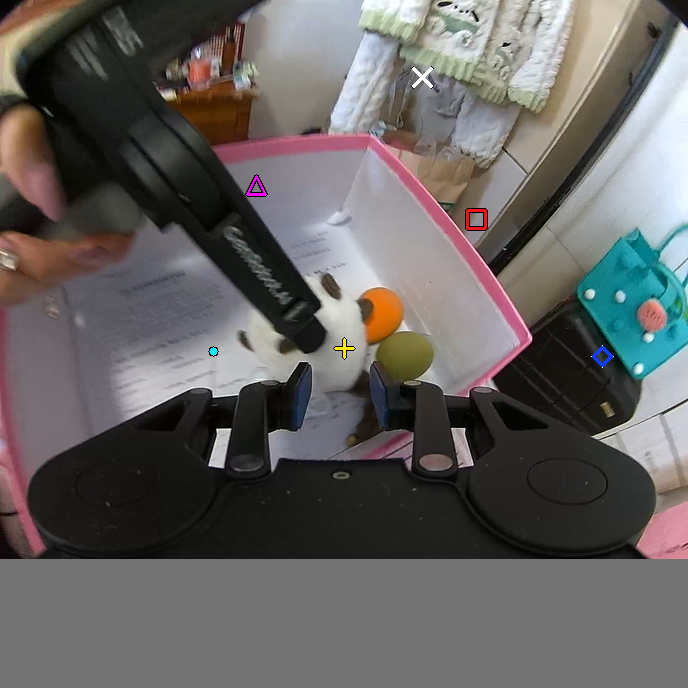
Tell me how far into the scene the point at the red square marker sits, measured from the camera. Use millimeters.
about 1126 millimetres

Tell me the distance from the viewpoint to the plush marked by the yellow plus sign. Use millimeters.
about 190 millimetres

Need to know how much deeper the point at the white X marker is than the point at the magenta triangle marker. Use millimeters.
about 798 millimetres

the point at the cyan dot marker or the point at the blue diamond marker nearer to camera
the point at the cyan dot marker

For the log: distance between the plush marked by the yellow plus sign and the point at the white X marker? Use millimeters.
about 1289 millimetres

